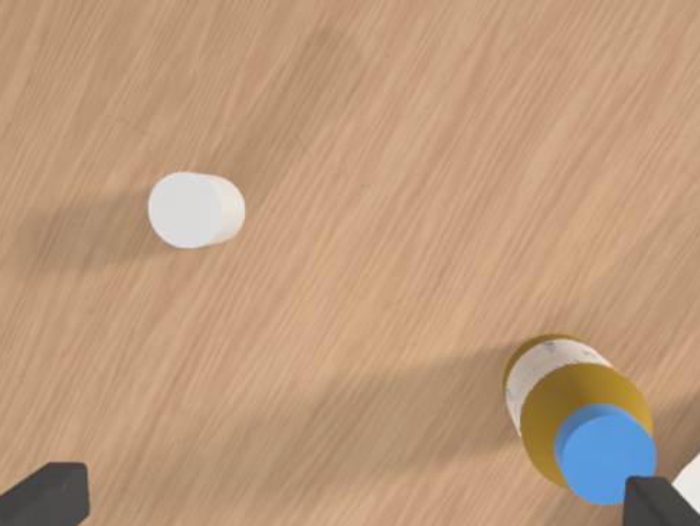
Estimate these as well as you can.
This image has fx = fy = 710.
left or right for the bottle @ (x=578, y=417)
Right
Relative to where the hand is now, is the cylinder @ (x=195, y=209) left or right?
Left
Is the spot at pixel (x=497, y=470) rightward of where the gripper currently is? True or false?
True
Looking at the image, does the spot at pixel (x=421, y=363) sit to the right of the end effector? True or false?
True
